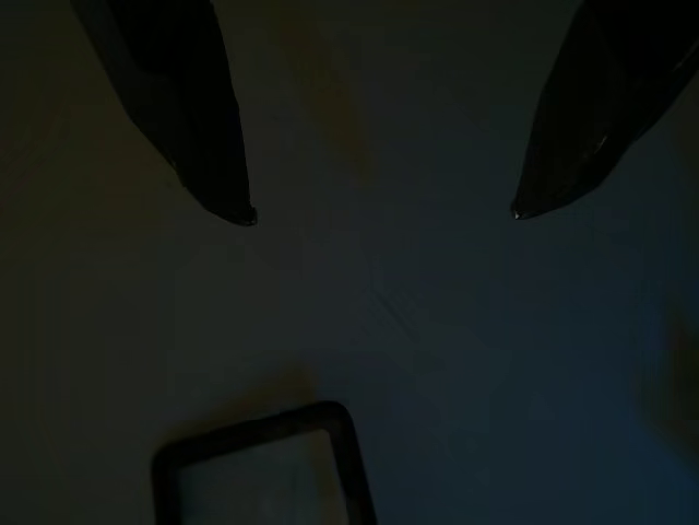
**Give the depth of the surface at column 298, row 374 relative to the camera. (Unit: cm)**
15.8 cm

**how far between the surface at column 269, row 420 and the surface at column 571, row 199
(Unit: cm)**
11.6 cm

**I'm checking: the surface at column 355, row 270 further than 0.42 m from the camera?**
No

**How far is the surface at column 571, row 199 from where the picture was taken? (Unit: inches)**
3.6 in

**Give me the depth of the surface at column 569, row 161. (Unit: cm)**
8.5 cm

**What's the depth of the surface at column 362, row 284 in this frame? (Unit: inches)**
6.9 in

